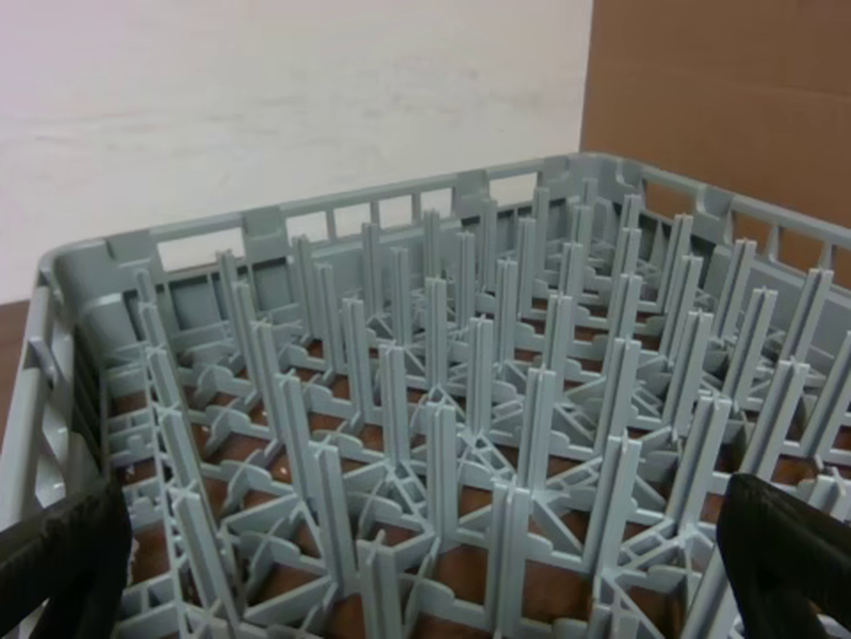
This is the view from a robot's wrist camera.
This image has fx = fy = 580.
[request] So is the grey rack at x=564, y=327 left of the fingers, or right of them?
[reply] Right.
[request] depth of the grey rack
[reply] 347 mm.
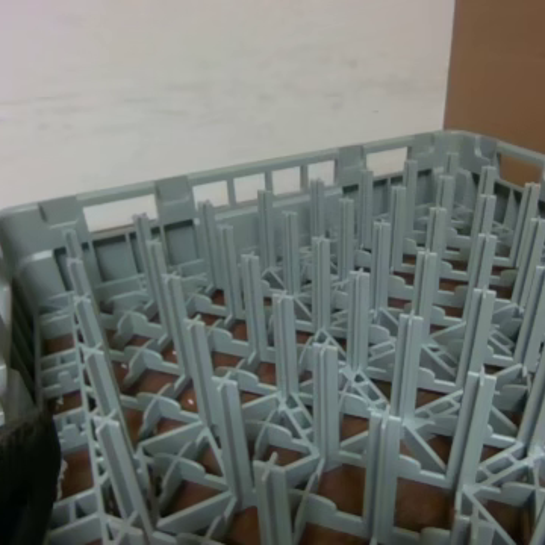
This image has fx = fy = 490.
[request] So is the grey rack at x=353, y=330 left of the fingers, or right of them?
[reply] Right.
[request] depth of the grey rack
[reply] 329 mm.
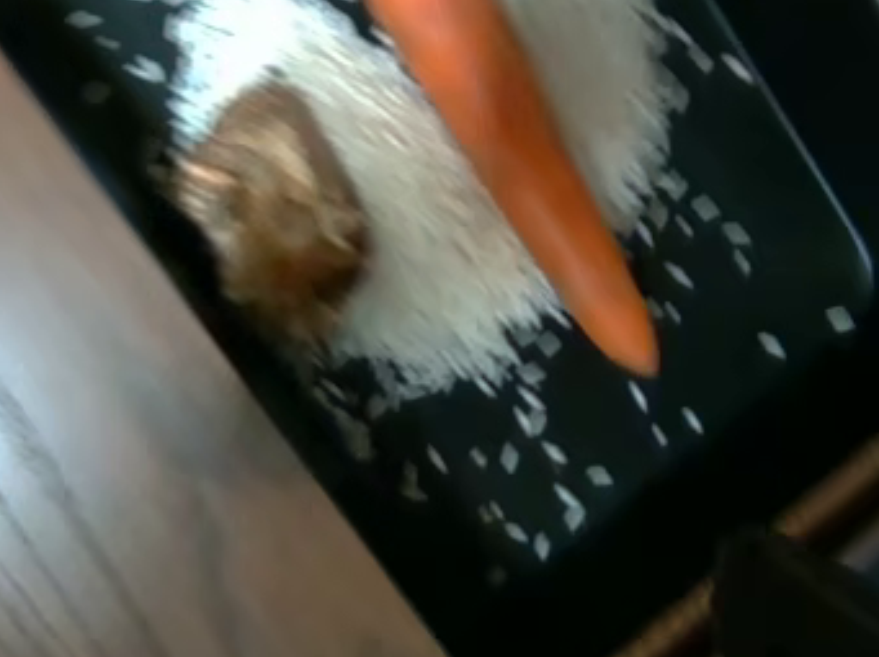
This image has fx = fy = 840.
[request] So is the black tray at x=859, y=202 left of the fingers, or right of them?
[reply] Right.
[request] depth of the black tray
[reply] 250 mm.
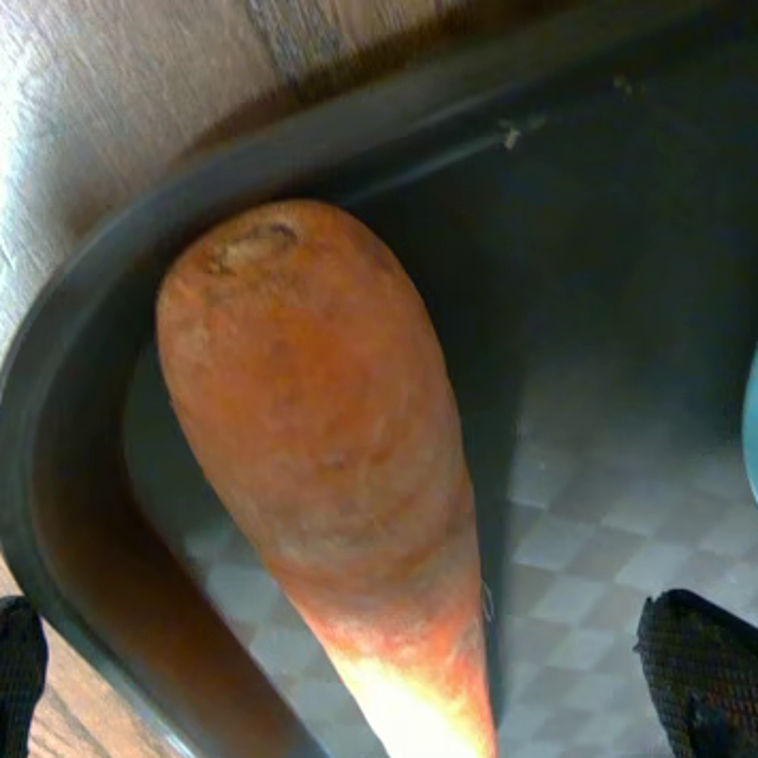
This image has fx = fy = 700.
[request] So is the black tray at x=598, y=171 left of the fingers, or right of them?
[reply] Right.
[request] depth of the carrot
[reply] 72 mm.
